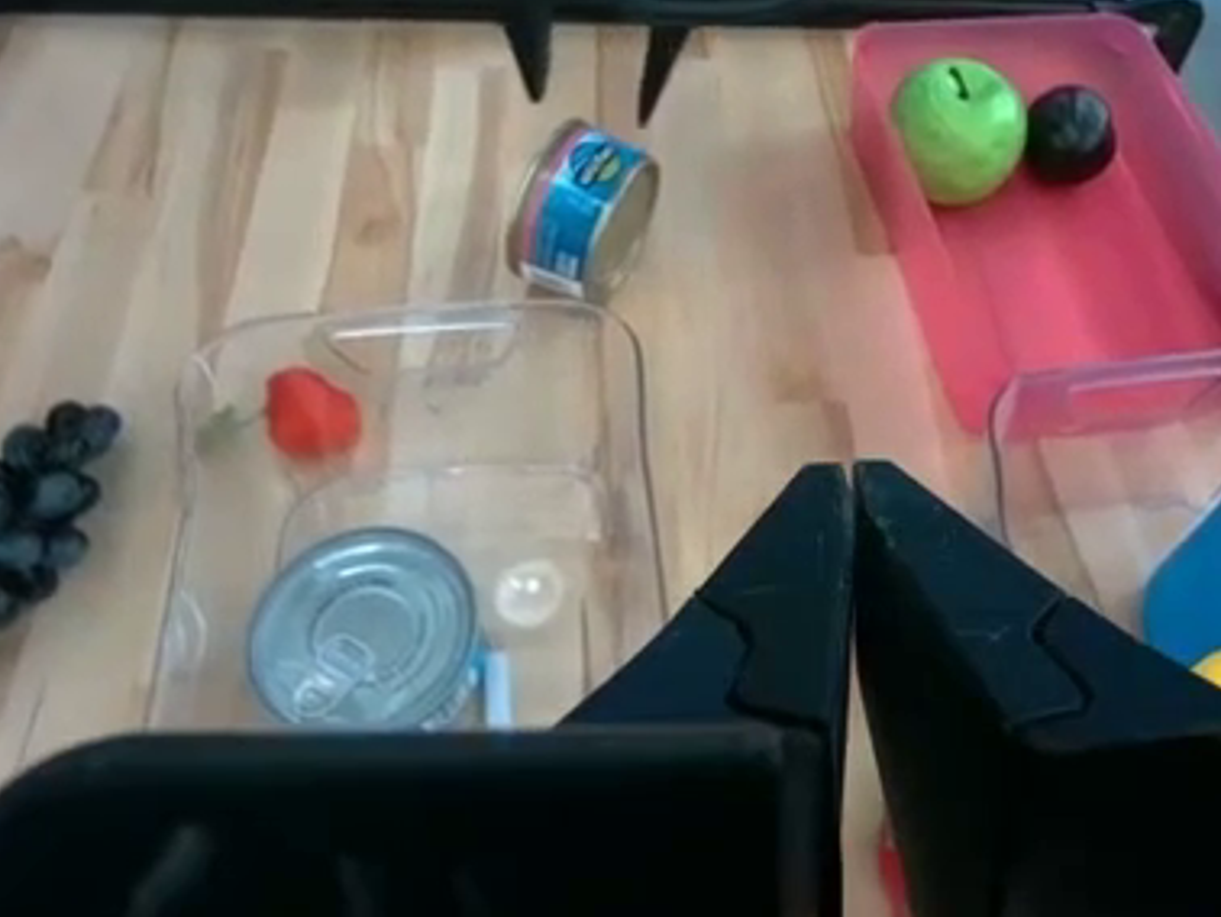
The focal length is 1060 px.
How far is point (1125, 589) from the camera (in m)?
0.487
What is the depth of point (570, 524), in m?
0.476
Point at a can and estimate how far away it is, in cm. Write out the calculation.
Pixel: (589, 211)
Edge pixels: (549, 290), (616, 136)
Span in pixels = √((616 − 549)² + (290 − 136)²) = 168 px
Real span ≈ 8.1 cm
Distance = focal length × real span ÷ span in pixels = 1060 × 8.1 ÷ 168 = 51.1 cm
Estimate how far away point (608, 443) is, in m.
0.504
